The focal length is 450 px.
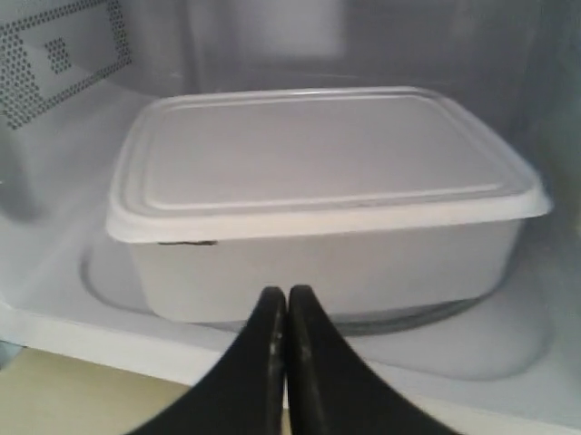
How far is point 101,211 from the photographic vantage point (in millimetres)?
300

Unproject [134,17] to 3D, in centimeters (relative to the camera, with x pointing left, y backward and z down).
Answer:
(12.4, -36.3, -14.7)

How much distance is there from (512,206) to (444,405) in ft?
0.296

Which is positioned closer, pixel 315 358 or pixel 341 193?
pixel 315 358

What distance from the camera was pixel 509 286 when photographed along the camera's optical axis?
0.239m

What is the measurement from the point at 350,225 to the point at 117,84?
0.844 feet

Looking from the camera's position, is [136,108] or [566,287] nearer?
[566,287]

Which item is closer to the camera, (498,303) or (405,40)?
(498,303)

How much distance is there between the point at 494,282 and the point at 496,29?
213 mm

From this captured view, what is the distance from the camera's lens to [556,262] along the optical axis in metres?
0.233

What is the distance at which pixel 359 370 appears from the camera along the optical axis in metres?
0.078

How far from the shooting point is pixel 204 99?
29.5cm

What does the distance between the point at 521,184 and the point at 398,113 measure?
0.089 meters

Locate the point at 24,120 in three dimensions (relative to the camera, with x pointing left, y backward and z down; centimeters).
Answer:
(15.2, -26.1, -4.6)

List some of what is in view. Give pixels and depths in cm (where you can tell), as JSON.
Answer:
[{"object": "glass plate", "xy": [509, 348]}, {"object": "perforated panel", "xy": [54, 53], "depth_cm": 28.3}]

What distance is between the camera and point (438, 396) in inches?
7.62

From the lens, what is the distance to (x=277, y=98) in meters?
0.296

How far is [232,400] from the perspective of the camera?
0.222 ft
